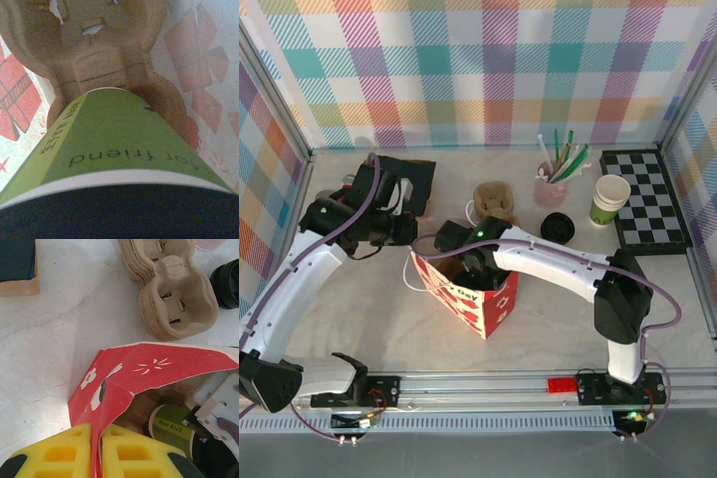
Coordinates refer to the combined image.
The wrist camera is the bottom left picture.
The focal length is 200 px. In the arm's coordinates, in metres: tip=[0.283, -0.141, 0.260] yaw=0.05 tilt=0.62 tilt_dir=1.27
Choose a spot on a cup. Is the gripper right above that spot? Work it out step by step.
Cup: at (171, 430)
Going straight down, the gripper lands at: (61, 397)
Offset right in the image ~ 0.128 m
Offset up in the image ~ -0.036 m
Image right, in the arm's axes = (cos(yaw), sin(yaw)) = (cos(0.05), sin(0.05)) = (0.999, 0.050)
Image up, in the arm's axes = (-sin(yaw), cos(yaw)) = (-0.050, 0.999)
Move = offset right * image right + offset up * image up = 0.128 * (0.999, 0.050) + (-0.036) * (-0.050, 0.999) = (0.130, -0.030) m
Goal = tip + move = (0.283, -0.141) + (0.130, -0.030) = (0.413, -0.171) m
Distance to move = sqrt(0.130**2 + (-0.030)**2) = 0.133 m
Lined up (within 0.02 m)? 0.133 >= 0.02, so no
